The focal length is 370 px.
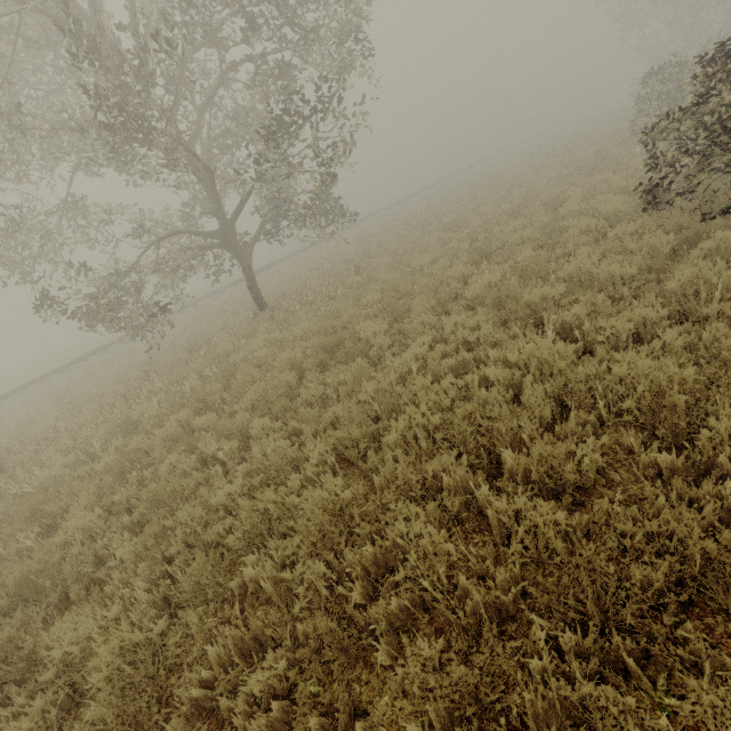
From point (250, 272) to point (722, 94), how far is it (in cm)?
1300

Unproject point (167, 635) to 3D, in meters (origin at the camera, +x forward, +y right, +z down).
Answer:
(3.63, -1.97, 2.68)

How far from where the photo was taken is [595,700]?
6.44 ft

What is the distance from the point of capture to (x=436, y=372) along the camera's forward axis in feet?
19.0

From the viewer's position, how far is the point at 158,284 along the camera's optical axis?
1588 centimetres

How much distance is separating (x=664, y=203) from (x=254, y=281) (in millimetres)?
12373

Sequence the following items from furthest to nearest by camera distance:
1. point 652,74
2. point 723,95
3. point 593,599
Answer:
1. point 652,74
2. point 723,95
3. point 593,599

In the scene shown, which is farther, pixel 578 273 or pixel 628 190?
pixel 628 190

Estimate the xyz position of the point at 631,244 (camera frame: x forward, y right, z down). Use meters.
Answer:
(6.17, 4.48, -2.03)

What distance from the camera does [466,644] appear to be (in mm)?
2604

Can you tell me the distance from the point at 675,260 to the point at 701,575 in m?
5.20

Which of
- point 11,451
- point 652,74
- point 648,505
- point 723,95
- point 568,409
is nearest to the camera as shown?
point 648,505

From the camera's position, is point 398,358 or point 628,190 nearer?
point 398,358

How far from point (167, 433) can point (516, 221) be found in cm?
1094

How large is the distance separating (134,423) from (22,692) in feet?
21.8

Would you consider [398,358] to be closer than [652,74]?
Yes

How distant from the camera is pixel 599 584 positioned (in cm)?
225

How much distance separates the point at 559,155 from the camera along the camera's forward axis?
899 inches

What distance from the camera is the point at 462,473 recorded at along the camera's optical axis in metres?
3.53

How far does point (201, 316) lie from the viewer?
832 inches

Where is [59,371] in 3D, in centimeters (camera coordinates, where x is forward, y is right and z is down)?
(2170, -1814, 37)

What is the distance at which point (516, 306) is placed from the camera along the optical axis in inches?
237
